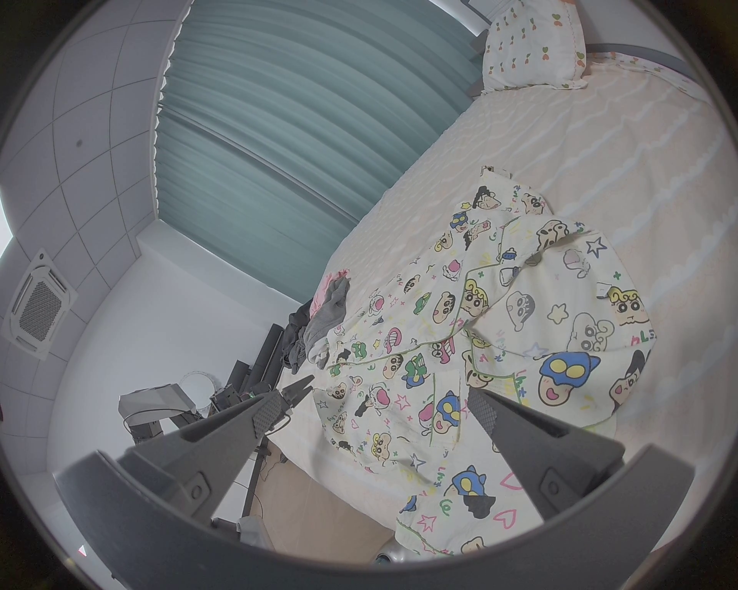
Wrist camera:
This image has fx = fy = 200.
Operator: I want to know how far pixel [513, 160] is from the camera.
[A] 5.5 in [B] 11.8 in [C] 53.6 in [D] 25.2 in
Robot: [B] 11.8 in
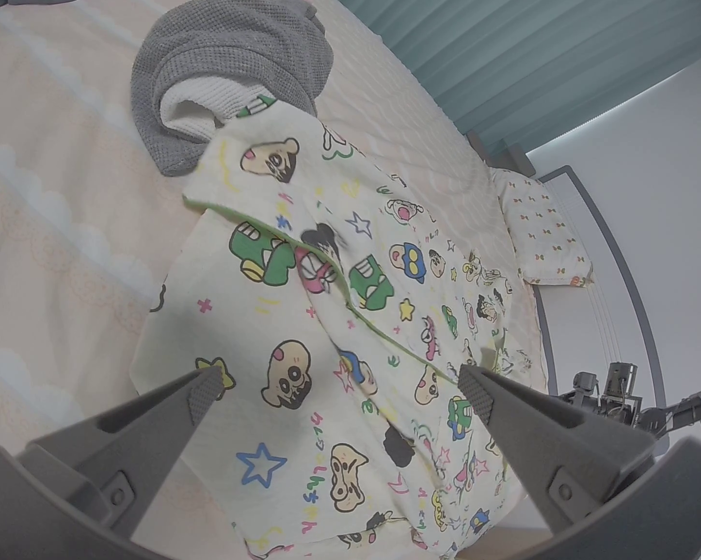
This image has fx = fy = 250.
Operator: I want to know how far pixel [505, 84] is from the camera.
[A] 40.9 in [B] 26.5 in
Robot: [A] 40.9 in
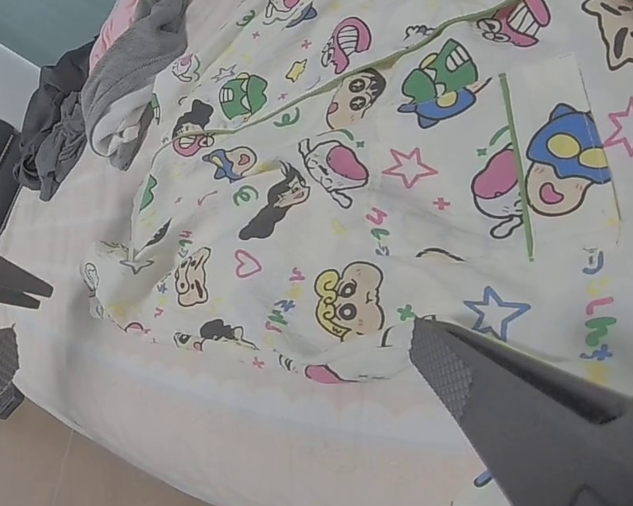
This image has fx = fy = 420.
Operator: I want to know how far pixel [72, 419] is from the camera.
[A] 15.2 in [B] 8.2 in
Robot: [A] 15.2 in
